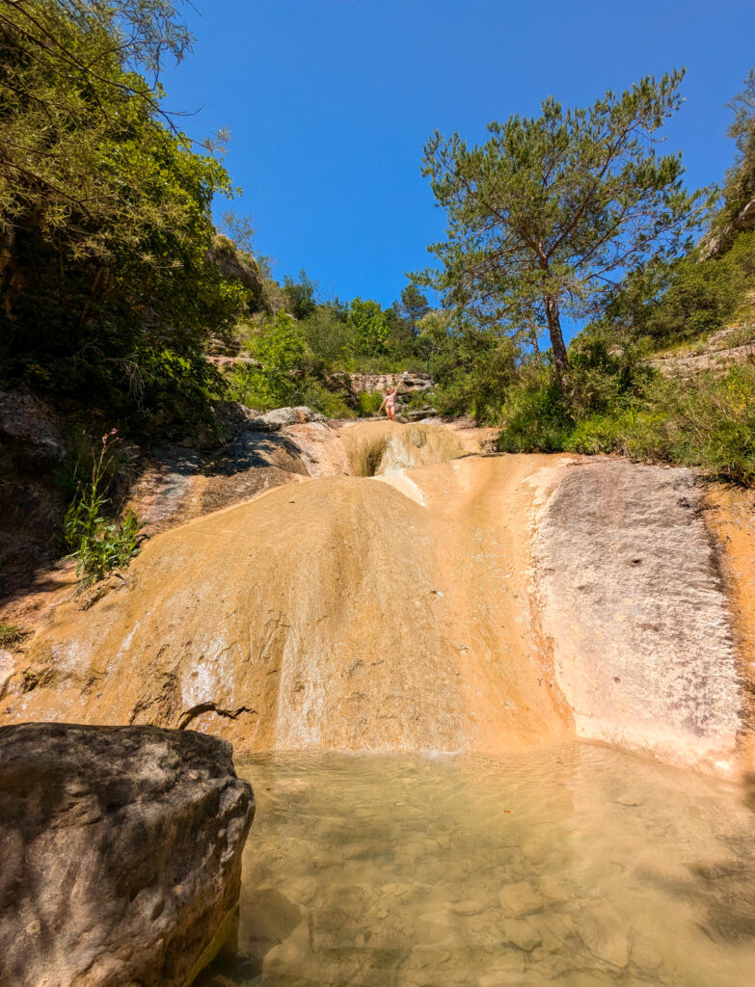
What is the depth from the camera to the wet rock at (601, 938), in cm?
207.4
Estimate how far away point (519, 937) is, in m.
2.084
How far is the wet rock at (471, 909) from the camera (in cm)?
223.6
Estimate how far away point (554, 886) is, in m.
2.377
